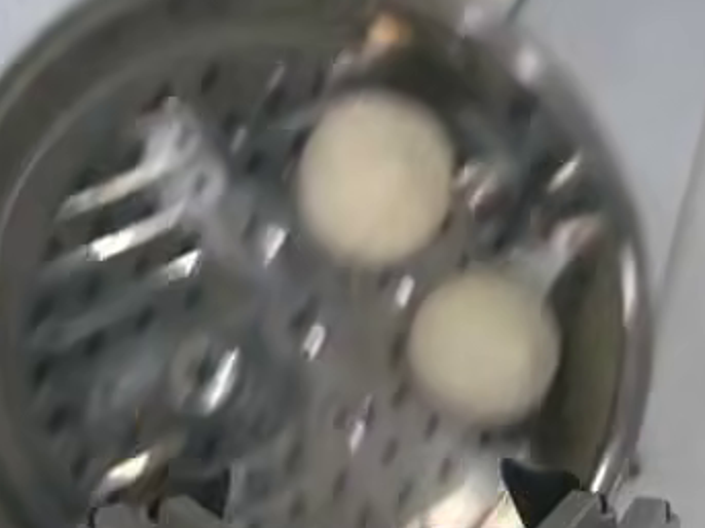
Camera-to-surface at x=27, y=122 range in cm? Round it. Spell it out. Twenty-seven centimetres
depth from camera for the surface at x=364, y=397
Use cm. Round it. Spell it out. Thirty-three centimetres
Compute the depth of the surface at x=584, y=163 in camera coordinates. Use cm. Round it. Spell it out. Thirty-one centimetres
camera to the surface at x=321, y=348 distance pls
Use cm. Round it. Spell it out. Thirty-three centimetres
